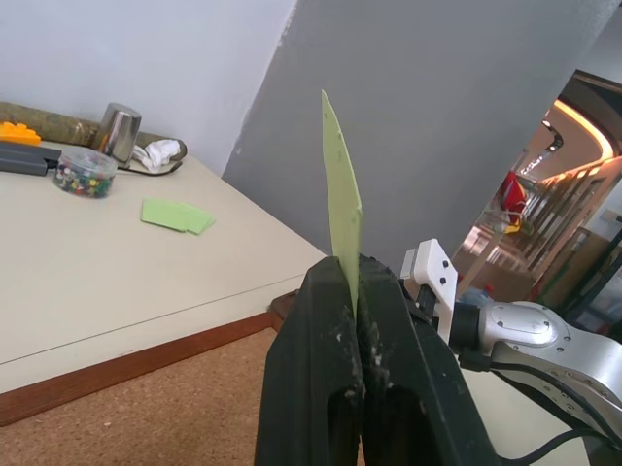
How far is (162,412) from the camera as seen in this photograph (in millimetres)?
228

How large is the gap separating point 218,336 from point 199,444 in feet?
0.331

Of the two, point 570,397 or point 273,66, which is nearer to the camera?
point 570,397

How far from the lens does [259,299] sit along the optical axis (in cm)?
41.9

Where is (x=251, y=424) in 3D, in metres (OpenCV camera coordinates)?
(-0.039, 0.125, 0.250)

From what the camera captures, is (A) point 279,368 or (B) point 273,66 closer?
(A) point 279,368

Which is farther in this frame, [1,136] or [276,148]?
[276,148]

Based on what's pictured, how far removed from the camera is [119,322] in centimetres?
28.8

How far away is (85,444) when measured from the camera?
0.192 m

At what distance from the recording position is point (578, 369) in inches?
10.68

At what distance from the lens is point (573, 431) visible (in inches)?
11.74

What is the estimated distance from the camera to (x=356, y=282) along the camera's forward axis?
7.7cm

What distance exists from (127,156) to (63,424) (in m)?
0.456

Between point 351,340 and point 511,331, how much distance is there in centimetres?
29.6

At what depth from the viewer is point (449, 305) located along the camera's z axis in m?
0.301

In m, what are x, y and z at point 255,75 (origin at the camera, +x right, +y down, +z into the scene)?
(-0.123, -0.352, 0.839)

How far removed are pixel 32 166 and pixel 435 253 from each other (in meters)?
0.431

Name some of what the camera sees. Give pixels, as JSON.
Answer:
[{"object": "note", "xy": [340, 185]}]
